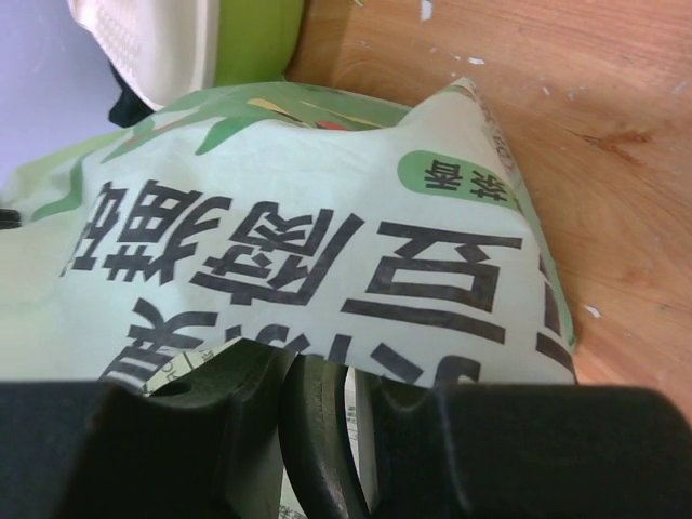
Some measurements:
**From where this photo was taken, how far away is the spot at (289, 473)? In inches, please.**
3.5 inches

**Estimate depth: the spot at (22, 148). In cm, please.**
60.1 centimeters

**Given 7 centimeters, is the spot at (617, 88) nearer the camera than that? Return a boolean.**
false

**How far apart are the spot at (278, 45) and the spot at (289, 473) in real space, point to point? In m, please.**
0.264 meters

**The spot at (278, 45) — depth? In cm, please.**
27.6 centimeters

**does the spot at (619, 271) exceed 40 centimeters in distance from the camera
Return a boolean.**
false

